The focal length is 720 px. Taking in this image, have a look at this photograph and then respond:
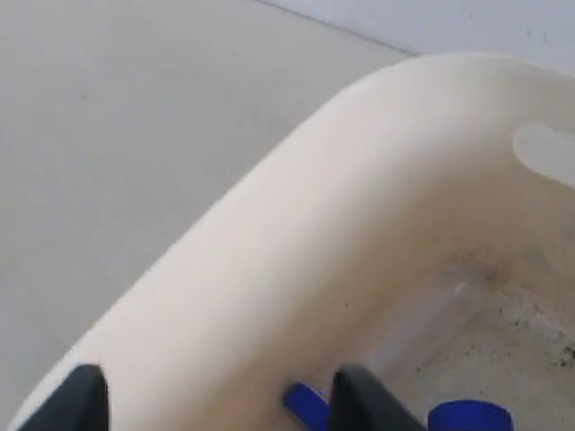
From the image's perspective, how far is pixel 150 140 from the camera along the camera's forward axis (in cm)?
50.8

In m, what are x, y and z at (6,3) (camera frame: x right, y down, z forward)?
(-0.279, -0.211, 0.698)

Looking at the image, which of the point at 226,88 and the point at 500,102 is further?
the point at 226,88

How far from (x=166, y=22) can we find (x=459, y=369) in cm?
38.8

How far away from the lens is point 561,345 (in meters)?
0.34

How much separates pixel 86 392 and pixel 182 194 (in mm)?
369

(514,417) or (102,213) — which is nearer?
(514,417)

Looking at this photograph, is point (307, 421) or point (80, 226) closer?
point (307, 421)

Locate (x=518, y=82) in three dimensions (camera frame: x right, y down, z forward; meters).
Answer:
(0.084, -0.048, 0.272)

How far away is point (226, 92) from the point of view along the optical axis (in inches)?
20.39

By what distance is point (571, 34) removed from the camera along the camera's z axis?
393 millimetres

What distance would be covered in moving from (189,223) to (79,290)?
0.264ft

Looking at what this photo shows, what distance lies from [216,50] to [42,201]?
176 mm

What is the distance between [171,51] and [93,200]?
152 mm

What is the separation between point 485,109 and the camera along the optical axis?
291 millimetres

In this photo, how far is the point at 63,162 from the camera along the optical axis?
20.43 inches

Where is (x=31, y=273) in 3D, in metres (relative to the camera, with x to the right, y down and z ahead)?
(-0.167, 0.038, 0.457)

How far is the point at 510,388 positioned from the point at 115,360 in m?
0.19

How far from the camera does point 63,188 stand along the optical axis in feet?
1.64

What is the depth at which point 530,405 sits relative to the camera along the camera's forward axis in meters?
0.33

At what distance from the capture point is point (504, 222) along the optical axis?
0.34 meters
